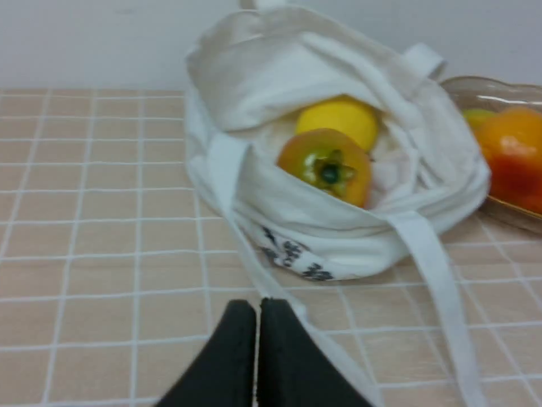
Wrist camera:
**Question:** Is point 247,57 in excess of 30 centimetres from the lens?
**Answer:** yes

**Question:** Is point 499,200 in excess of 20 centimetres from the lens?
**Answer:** yes

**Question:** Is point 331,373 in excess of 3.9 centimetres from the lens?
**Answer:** yes

